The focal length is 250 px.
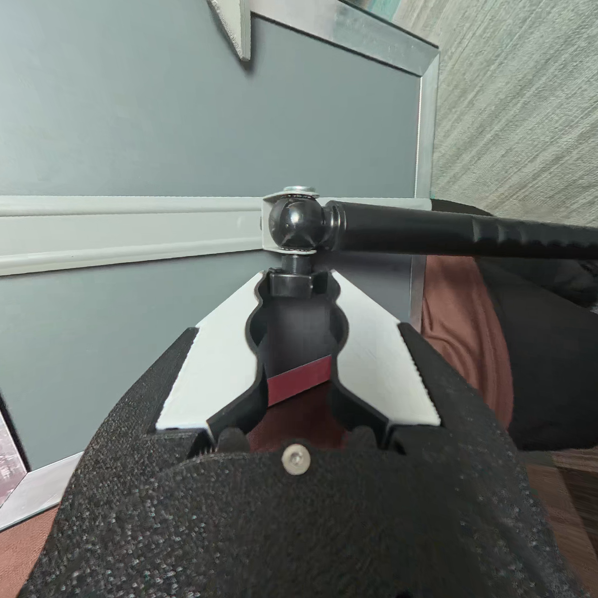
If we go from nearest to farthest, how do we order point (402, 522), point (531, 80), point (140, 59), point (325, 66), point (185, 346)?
point (402, 522)
point (185, 346)
point (140, 59)
point (325, 66)
point (531, 80)

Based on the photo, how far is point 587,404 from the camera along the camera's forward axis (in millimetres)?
250

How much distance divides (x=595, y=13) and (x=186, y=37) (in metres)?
1.26

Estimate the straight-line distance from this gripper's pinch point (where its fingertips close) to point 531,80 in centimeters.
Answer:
127.5

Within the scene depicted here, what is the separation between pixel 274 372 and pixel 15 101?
0.17m

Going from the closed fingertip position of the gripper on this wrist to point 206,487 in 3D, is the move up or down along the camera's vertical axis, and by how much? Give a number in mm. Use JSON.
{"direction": "down", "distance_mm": 50}

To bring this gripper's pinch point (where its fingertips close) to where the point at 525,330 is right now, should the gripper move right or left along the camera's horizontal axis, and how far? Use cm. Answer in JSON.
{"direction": "right", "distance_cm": 23.9}

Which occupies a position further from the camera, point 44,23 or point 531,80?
point 531,80

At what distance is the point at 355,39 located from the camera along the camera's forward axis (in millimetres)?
154

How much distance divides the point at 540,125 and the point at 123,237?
1.25 m

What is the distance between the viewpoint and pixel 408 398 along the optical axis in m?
0.07

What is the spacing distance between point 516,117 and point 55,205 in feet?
4.34

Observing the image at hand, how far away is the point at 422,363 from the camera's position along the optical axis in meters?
0.08

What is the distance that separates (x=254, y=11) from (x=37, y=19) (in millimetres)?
89

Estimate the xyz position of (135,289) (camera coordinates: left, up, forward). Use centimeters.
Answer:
(7.9, 0.5, 12.0)

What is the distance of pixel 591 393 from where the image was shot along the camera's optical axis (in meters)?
0.25

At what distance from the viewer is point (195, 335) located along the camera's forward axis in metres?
0.09

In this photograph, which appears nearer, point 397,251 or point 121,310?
point 121,310

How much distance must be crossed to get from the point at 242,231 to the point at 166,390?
0.09 m

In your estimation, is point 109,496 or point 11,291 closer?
point 109,496

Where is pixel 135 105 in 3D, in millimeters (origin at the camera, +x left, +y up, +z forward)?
(70, 83, 108)

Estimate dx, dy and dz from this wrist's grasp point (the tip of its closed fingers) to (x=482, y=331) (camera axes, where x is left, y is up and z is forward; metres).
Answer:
(-0.185, -0.047, 0.100)

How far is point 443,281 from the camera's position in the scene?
0.856 feet

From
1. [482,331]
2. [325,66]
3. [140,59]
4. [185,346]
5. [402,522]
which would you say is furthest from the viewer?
[482,331]

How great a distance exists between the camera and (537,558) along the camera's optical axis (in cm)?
4.3

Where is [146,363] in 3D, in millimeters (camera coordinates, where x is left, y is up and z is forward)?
(78, -33, 129)

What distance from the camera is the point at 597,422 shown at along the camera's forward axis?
9.98 inches
